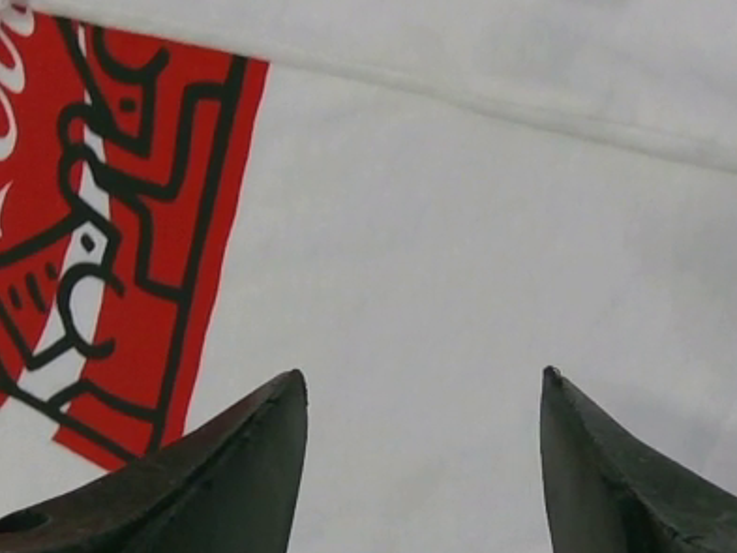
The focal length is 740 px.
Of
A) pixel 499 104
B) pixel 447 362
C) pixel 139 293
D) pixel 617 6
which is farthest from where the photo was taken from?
pixel 139 293

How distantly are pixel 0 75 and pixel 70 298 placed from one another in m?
0.103

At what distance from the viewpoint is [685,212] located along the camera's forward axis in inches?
8.74

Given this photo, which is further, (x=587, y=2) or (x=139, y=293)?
(x=139, y=293)

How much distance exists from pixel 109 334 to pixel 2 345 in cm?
6.7

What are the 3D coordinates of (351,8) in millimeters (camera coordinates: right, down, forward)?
(-5, -94, 264)

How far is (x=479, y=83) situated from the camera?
0.805 feet

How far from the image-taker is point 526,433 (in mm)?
253

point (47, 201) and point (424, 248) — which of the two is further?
point (47, 201)

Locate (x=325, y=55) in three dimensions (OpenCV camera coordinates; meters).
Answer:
(-0.015, -0.079, 0.270)

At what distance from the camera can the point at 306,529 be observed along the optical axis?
0.299 m

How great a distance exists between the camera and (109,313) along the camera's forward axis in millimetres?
332

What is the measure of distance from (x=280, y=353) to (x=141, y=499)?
0.690 ft

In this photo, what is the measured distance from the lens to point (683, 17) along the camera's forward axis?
214 mm

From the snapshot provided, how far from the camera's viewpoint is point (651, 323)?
230 millimetres

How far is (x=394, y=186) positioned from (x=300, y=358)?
0.255 ft

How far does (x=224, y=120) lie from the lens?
29.5 centimetres

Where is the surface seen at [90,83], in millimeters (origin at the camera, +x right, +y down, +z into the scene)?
(-115, -80, 322)

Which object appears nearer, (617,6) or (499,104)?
(617,6)

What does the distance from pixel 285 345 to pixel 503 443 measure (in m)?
0.093

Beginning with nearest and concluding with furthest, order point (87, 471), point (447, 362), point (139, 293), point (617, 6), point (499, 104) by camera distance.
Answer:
point (617, 6), point (499, 104), point (447, 362), point (139, 293), point (87, 471)

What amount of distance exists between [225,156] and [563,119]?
0.437ft

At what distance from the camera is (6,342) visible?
0.363m
